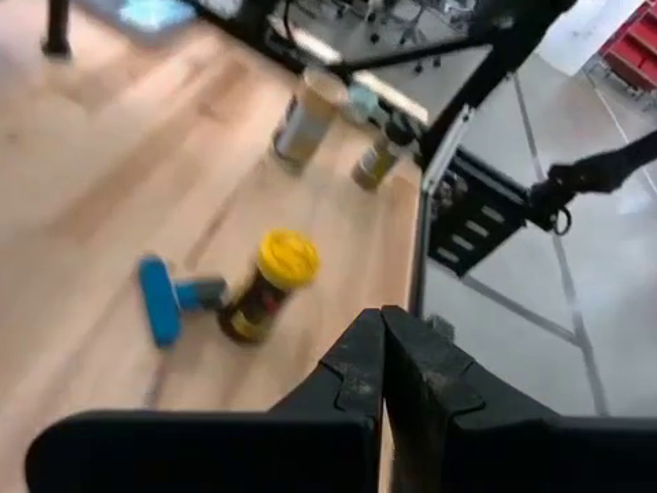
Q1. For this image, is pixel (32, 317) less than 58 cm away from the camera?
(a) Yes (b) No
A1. (a)

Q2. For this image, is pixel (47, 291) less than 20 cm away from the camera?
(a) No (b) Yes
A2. (a)

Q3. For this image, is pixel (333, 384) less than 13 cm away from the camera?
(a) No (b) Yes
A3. (b)

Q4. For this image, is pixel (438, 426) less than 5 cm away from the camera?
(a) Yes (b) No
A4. (b)

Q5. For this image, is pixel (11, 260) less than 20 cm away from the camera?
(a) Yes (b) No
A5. (b)

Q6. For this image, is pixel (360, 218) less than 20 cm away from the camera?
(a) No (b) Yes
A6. (a)

